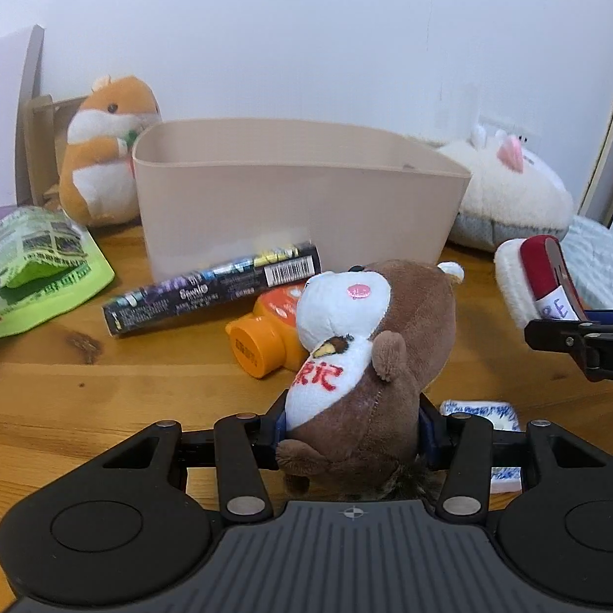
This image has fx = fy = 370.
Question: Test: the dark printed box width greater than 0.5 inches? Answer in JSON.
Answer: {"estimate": true}

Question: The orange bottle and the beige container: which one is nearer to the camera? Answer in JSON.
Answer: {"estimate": "orange bottle"}

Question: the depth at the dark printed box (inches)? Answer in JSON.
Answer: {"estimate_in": 9.3}

